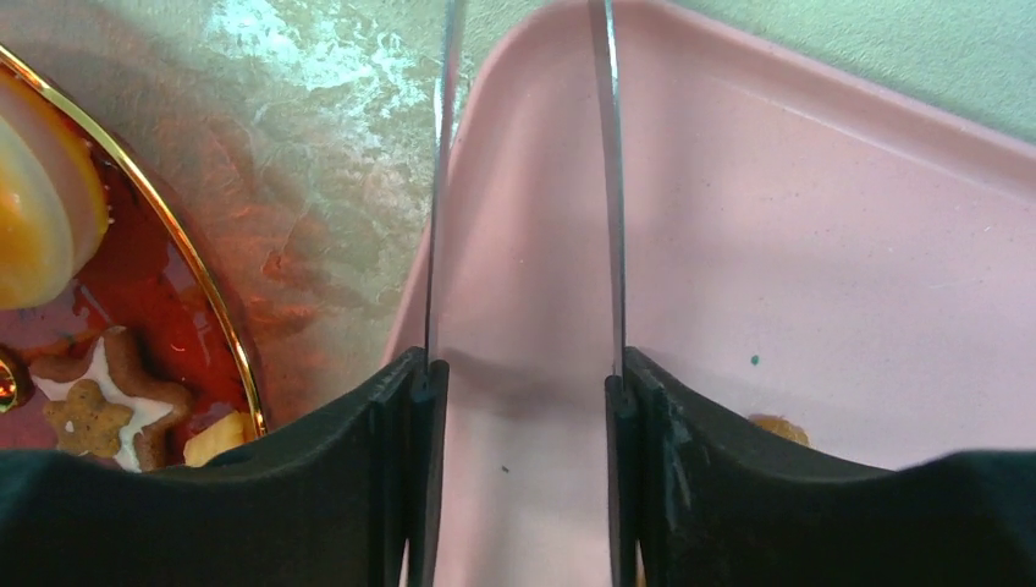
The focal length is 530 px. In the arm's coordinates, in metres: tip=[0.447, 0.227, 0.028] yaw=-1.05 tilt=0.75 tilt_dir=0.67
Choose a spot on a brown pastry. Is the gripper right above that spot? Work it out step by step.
Brown pastry: at (109, 367)
Spot straight below the gripper: (525, 350)
Offset right in the picture: about -0.129 m
Offset up in the picture: about -0.008 m
Picture right, in the arm's axes = (cos(yaw), sin(yaw)) = (cos(-1.05), sin(-1.05)) = (0.498, -0.867)
Picture up, in the arm's axes = (-sin(yaw), cos(yaw)) = (0.867, 0.498)
Move = offset right * picture right + offset up * picture up = -0.129 * (0.498, -0.867) + (-0.008) * (0.867, 0.498) = (-0.071, 0.108) m
Target = tip + move = (0.447, 0.227) + (-0.071, 0.108) = (0.376, 0.335) m
Length of the move = sqrt((-0.071)^2 + 0.108^2) = 0.129 m
Lined up (within 0.02 m)? 0.129 >= 0.02, so no
